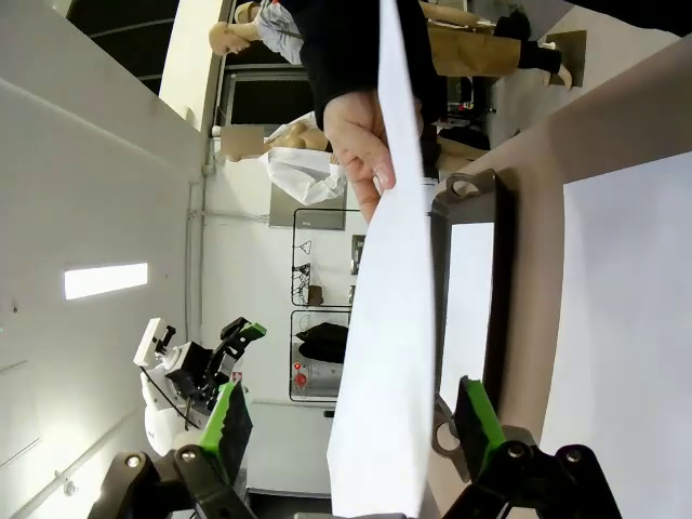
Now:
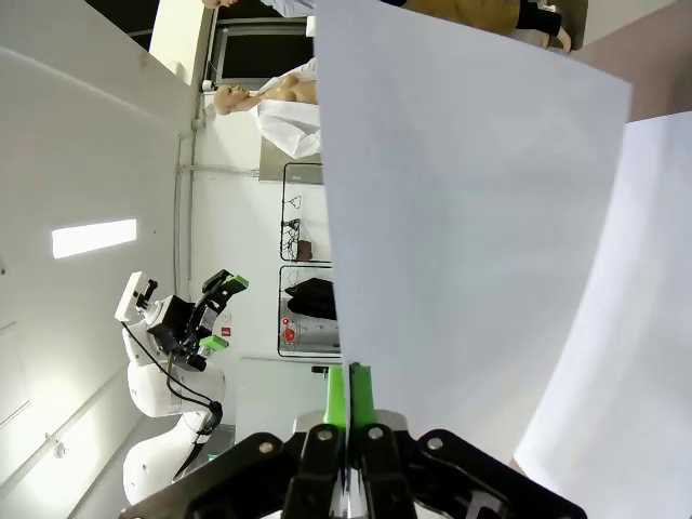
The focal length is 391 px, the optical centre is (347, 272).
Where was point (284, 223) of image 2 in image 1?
[295, 268]
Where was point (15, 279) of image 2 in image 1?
[27, 319]
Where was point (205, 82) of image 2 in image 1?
[215, 128]
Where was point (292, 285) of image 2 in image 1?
[303, 330]
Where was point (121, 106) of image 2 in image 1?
[132, 150]
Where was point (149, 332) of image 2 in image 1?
[167, 377]
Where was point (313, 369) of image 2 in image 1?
[325, 413]
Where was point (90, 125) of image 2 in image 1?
[102, 169]
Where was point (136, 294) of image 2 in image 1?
[155, 340]
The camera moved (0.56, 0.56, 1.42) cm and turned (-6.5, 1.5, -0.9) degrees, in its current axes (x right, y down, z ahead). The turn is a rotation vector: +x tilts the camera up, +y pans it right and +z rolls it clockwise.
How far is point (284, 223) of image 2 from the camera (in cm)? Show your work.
Same point in image 1: (295, 268)
Lens distortion: small
Without the rotation = (295, 268) rotated by (6.5, -1.5, 0.9) degrees = (285, 222)
Parallax in x = 285 - 284 = 1 px, too small to triangulate
Depth by eye ≈ 429.9 cm
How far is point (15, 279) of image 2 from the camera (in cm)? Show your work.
Same point in image 1: (27, 319)
Lens distortion: too large to triangulate
Depth by eye ≈ 154.7 cm
